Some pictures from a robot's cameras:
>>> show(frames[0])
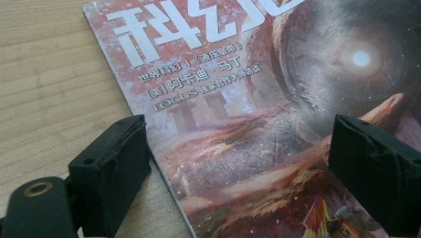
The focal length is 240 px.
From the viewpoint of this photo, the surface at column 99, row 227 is 0.06 metres away.
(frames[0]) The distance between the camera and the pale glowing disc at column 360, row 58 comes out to 0.13 metres.
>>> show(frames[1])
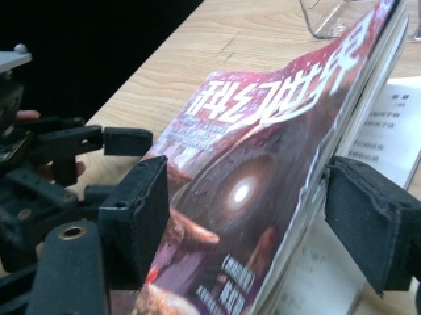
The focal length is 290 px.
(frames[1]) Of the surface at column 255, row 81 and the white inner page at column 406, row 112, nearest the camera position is the white inner page at column 406, row 112.
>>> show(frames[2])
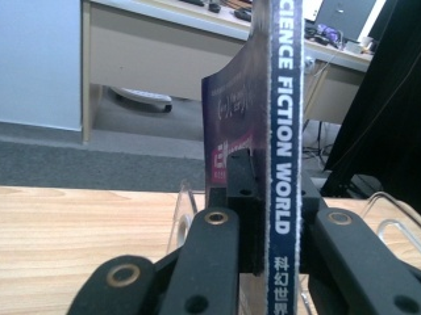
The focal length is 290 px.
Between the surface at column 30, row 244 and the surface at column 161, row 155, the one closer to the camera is the surface at column 30, row 244.
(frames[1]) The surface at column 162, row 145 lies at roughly 0.24 metres from the camera.
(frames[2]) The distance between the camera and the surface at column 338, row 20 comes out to 2.76 metres.
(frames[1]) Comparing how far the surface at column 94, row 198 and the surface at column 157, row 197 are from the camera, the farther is the surface at column 94, row 198.
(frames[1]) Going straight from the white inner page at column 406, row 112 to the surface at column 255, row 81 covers 0.11 metres.
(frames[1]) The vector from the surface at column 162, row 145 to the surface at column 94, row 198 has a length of 0.09 metres.
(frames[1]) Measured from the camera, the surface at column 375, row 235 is 0.07 metres away.
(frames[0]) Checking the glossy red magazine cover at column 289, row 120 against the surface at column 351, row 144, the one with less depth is the surface at column 351, row 144.
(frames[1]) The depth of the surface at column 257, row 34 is 0.29 metres.
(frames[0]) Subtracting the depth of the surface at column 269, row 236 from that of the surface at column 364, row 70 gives 0.04 metres.
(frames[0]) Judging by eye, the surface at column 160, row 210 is 0.10 metres from the camera.
